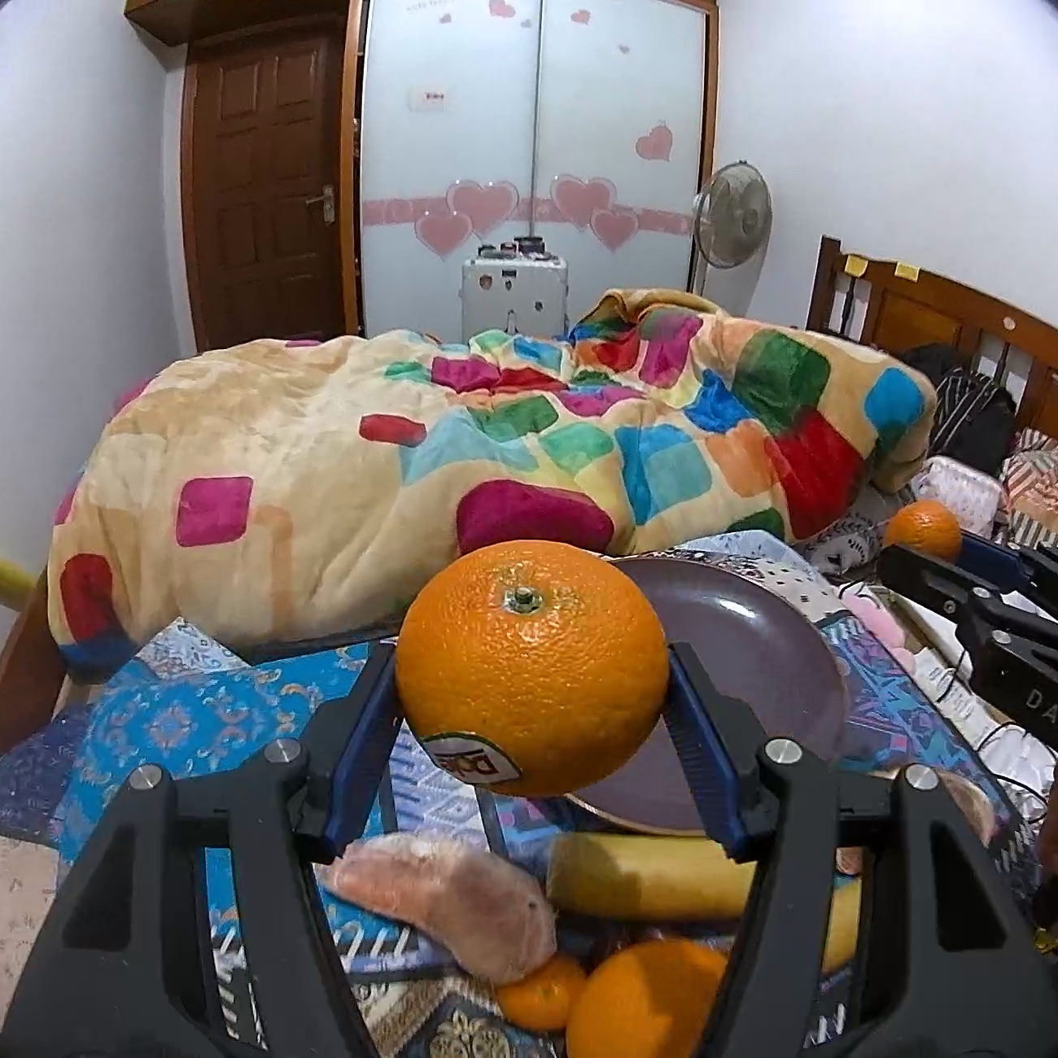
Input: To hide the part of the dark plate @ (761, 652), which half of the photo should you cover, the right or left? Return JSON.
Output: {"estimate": "right"}
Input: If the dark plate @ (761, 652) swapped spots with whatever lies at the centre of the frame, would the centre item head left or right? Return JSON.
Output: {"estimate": "right"}
